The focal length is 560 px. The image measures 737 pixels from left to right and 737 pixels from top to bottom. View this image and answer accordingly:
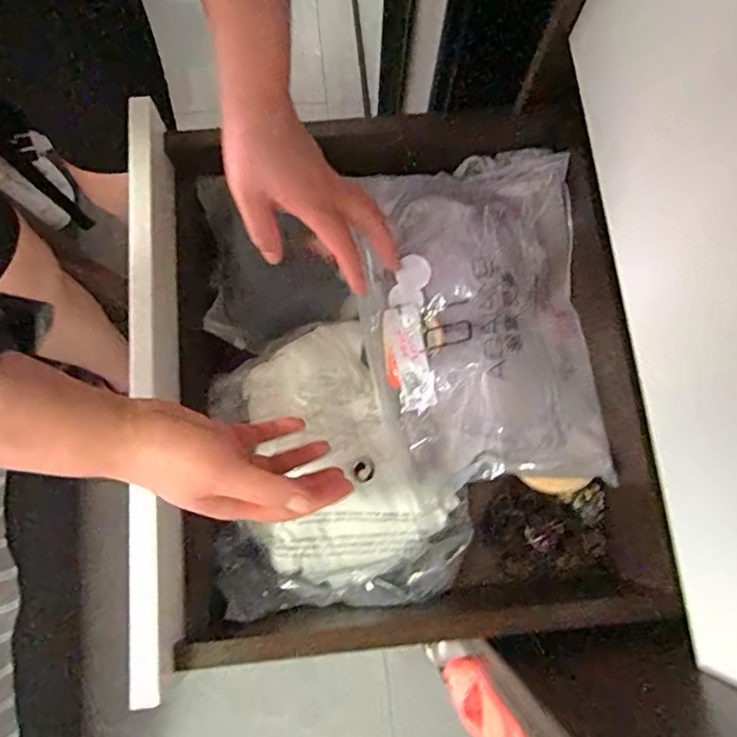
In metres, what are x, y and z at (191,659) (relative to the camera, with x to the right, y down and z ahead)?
(-0.131, 0.216, 0.414)

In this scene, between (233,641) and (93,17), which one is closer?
(233,641)

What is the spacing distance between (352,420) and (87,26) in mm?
507

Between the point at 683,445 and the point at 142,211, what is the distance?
0.437 metres

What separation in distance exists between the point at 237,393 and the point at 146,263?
134 mm

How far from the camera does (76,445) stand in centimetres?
29.8

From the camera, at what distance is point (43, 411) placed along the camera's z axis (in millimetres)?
292

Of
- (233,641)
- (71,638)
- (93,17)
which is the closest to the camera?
(233,641)

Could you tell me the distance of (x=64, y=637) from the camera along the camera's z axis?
0.943m

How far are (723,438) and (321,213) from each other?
0.295 meters

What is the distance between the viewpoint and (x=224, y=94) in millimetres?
364

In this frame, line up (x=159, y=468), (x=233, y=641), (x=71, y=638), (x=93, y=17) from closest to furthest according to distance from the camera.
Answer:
1. (x=159, y=468)
2. (x=233, y=641)
3. (x=93, y=17)
4. (x=71, y=638)

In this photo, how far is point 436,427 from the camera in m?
0.544

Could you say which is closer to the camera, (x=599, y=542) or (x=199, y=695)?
(x=599, y=542)

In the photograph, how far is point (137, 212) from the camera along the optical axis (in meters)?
0.454

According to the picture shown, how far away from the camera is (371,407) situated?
536mm

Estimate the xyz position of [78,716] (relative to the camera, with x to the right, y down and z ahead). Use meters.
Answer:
(-0.483, 0.579, 0.929)

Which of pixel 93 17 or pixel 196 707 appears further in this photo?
pixel 196 707

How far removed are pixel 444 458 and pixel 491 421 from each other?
6.1 centimetres

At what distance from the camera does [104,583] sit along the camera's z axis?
3.391 ft

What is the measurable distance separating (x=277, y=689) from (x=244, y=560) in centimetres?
66.5

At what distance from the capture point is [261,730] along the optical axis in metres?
0.977

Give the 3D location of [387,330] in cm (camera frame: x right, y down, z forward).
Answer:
(1.9, -3.8, 55.1)
